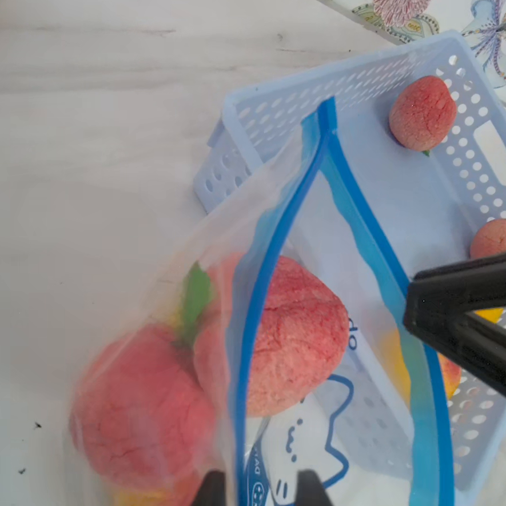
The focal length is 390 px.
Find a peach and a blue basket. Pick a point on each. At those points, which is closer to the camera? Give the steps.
Peach: pixel (424, 108), depth ≈ 37.5 cm
Blue basket: pixel (435, 196), depth ≈ 42.6 cm
Compare the depths: 37.5 < 42.6
Answer: peach
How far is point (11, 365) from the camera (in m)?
0.194
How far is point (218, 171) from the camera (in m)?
0.233
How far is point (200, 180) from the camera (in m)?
0.261
